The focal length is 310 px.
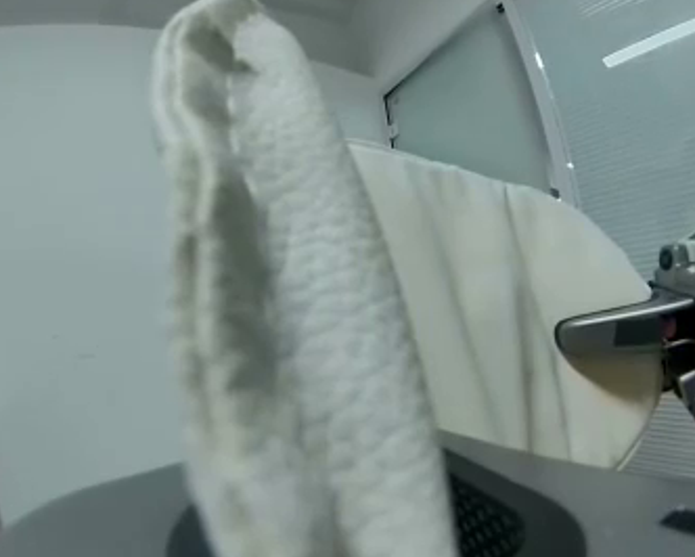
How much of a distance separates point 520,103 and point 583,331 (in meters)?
1.348

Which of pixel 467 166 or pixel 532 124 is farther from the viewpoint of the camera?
pixel 467 166

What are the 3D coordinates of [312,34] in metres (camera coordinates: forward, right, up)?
(1.894, -0.263, 1.719)

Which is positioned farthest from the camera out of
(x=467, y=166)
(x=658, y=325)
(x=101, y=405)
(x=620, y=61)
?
(x=467, y=166)

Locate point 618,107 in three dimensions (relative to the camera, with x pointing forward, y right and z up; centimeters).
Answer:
(80.0, 93.9, 59.7)

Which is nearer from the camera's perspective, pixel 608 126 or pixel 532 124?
pixel 608 126

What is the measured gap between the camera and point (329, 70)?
1762 mm

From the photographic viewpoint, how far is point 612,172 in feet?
2.838

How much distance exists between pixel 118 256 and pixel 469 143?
165.3 centimetres

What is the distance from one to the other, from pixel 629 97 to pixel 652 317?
1.150 metres

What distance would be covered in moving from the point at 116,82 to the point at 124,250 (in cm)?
81.3

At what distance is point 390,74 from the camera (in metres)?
1.776

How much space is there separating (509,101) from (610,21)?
0.523 meters

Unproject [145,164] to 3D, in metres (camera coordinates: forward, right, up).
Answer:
(1.232, -0.898, 0.499)

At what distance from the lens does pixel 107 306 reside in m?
1.132

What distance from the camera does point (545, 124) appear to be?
3.388 feet

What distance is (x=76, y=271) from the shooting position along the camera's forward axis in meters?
1.078

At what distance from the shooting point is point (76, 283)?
1.075m

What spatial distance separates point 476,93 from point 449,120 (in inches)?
7.99

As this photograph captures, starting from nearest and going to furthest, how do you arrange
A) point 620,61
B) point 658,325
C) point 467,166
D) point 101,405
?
point 658,325 → point 620,61 → point 101,405 → point 467,166

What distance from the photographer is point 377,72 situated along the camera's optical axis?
6.145ft

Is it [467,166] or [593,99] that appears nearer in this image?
[593,99]

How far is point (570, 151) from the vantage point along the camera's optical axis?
98.2 centimetres
